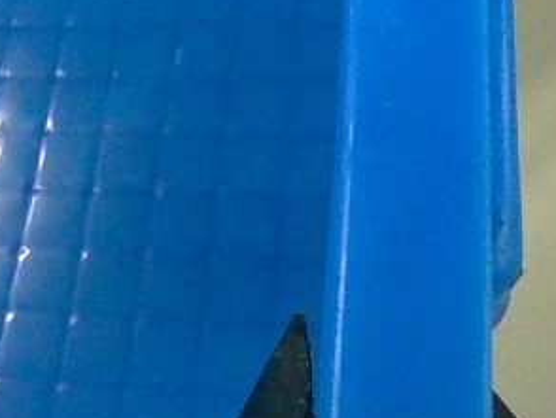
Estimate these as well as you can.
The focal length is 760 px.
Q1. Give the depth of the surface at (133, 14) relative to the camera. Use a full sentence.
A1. The surface at (133, 14) appears at a camera distance of 26.8 centimeters.

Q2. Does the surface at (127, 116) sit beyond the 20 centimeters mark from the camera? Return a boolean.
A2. true

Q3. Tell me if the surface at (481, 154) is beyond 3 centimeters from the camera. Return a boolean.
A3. true

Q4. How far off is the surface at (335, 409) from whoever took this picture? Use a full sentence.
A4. The estimated depth of the surface at (335, 409) from the camera is 7.1 centimeters.

